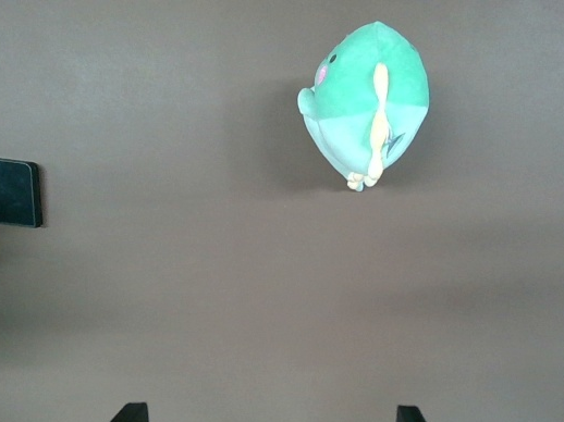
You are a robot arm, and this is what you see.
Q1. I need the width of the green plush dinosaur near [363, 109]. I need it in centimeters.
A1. 10.5 centimetres.

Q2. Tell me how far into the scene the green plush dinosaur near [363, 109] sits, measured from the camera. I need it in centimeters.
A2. 35.2 centimetres.

